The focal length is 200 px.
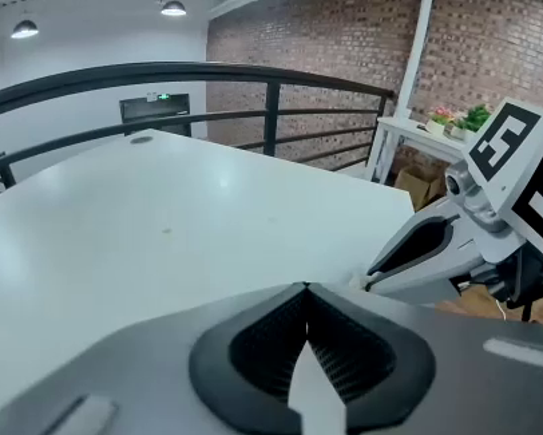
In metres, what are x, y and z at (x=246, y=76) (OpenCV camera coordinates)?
(-0.139, -0.656, 0.822)

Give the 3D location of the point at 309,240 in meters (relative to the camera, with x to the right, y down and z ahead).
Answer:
(0.050, 0.031, 0.267)

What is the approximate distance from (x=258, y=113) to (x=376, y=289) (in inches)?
41.64

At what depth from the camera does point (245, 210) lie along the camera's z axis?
31.2 centimetres

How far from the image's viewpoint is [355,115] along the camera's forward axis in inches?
84.88

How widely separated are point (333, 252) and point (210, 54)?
6395mm

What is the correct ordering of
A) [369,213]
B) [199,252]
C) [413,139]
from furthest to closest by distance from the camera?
[413,139] > [369,213] > [199,252]

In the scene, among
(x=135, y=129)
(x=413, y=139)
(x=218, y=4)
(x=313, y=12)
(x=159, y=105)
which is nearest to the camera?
(x=135, y=129)

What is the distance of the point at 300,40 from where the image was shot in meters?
2.28

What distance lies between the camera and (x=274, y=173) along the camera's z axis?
416mm

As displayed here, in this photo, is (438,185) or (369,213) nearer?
(369,213)

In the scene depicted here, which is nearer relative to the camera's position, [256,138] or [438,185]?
[438,185]

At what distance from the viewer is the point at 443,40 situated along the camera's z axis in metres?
1.00

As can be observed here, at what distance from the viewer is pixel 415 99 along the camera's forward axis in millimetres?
1503

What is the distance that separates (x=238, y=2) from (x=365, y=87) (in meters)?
3.93

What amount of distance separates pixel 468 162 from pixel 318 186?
281mm

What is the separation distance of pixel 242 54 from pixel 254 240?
15.308 feet

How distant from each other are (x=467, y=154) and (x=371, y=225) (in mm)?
192

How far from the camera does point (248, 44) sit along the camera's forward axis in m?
3.18

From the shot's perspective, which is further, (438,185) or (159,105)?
(159,105)

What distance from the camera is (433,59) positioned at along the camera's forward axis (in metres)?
1.17

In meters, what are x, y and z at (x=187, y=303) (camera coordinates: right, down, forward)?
(-0.083, 0.085, 0.195)

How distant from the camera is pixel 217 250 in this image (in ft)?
0.82
